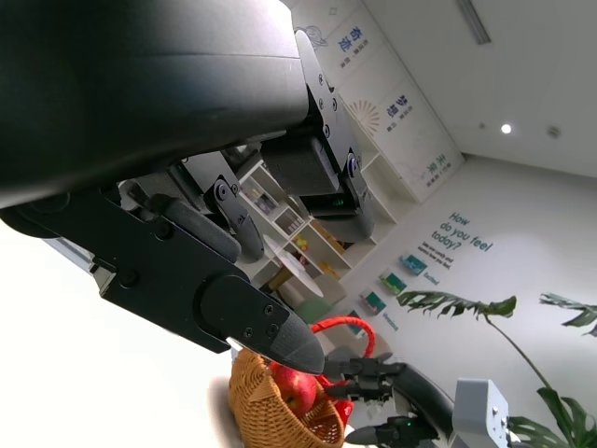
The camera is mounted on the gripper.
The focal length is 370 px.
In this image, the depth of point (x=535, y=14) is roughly 83.4 in.
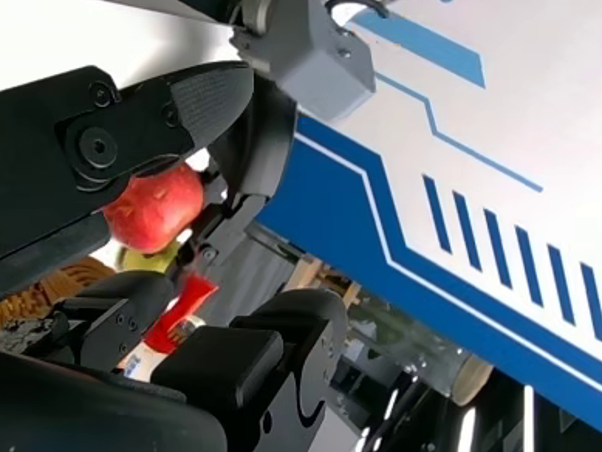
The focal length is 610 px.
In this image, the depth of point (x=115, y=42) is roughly 14.0 in.
